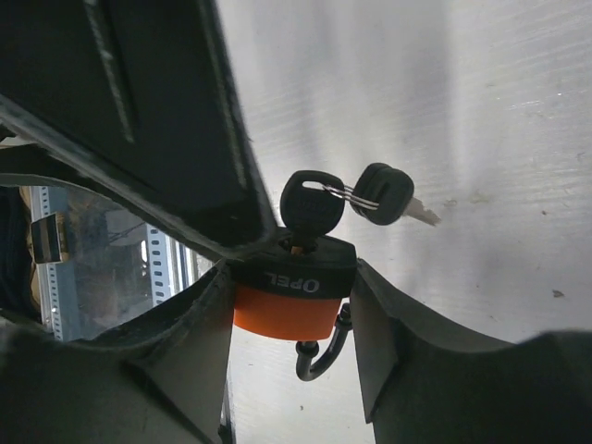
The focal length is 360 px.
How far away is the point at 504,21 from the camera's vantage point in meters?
0.16

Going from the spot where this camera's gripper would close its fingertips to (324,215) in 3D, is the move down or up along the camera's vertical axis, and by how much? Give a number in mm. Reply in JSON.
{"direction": "up", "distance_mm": 21}

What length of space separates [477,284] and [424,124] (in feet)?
0.28

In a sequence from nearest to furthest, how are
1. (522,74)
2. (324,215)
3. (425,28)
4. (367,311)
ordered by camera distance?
(367,311), (324,215), (522,74), (425,28)

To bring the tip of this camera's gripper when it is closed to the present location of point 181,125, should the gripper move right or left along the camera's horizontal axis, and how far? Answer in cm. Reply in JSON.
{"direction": "left", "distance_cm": 2.4}

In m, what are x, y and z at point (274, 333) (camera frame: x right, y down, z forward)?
(-0.009, 0.041, 0.134)

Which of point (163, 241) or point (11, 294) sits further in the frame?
point (11, 294)

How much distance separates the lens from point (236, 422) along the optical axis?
308 mm

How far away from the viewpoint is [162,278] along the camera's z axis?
0.37 meters

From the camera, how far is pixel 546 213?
0.507ft

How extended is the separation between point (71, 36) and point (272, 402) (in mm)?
270

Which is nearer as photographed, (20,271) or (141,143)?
(141,143)

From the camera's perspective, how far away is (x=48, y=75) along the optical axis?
73 mm

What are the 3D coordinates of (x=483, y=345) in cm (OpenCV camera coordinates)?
(3.3, 2.1, 6.3)

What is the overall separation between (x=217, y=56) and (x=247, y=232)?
3.9 centimetres

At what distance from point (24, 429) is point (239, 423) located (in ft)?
1.01

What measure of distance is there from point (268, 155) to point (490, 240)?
0.507ft

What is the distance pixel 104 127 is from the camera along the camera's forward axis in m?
0.07

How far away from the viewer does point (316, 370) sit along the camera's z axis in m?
0.17

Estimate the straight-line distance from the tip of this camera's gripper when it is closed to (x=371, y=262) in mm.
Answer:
77

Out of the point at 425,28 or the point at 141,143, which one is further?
the point at 425,28

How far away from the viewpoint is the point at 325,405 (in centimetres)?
24.2

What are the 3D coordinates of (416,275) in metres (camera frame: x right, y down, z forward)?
(0.064, 0.027, 0.194)

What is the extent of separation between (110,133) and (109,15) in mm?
24

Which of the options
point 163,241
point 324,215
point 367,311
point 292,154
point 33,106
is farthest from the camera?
point 163,241

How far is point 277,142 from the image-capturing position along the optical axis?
0.25 metres

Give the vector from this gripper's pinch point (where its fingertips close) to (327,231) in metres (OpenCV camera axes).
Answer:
(0.013, -0.015, -0.018)
